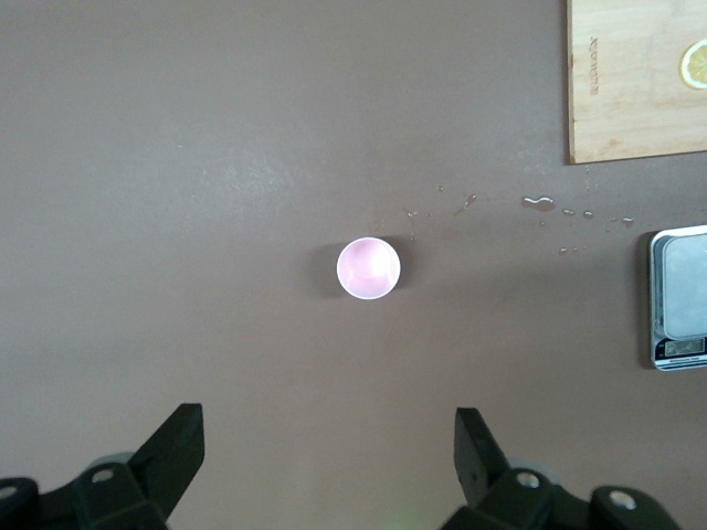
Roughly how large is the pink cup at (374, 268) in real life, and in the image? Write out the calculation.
Actual size ~ 8.4 cm
Opposite edges: (337, 268), (400, 268)
Apparent size = 400 - 337 = 63 px
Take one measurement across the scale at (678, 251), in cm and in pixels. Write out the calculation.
Actual size ~ 20.2 cm
Opposite edges: (678, 229), (678, 369)
Apparent size = 369 - 229 = 140 px
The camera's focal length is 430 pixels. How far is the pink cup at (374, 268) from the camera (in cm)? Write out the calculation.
Depth = focal length * actual size / apparent size = 430 * 8.4 / 63 = 57.3 cm
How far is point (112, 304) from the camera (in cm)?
61.7
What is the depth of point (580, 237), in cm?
59.7
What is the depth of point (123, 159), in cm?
58.3
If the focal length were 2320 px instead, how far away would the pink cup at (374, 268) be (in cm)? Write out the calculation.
Depth = focal length * actual size / apparent size = 2320 * 8.4 / 63 = 309.3 cm
